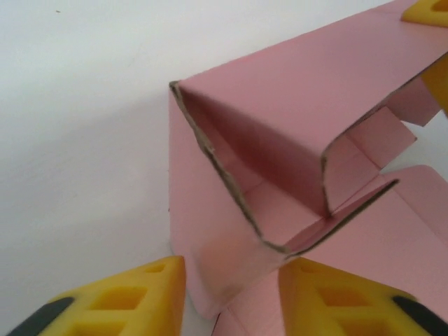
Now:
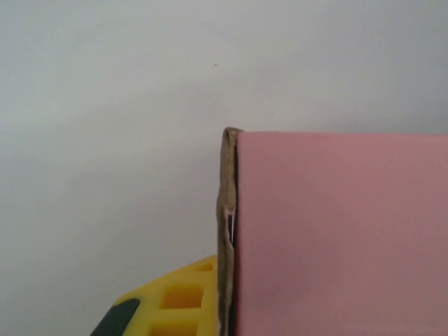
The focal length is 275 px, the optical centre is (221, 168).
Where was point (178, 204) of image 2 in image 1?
[40, 167]
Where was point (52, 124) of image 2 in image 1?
out of view
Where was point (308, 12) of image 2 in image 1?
out of view
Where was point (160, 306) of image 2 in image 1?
on the gripper
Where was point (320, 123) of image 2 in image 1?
[193, 65]
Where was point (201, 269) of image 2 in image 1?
on the gripper
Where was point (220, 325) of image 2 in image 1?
on the gripper
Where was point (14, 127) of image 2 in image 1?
out of view
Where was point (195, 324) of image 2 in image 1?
on the gripper
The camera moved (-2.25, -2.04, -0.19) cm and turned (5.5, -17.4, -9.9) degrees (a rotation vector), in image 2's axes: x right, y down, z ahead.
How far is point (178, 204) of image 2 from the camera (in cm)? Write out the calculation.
Match in image 1: (40, 167)
Lens distortion: small
With the camera's turn undone = (40, 167) rotated by (-5.5, 17.4, 9.9) degrees = (142, 171)
Shift in x = 142 - 178 = -36 px
Pixels from centre = 142 - 221 = -79 px
Depth = (focal length * move right - pixels from centre * move ahead) / shift = (275 * (-2.25) - (-79) * (-0.19)) / (-36) = (-618.75 - 15.01) / (-36) = -633.76 / (-36) = 17.6 cm
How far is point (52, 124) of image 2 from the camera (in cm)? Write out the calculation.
Match in image 1: out of view, so can't triangulate
Depth ≈ 19.8 cm
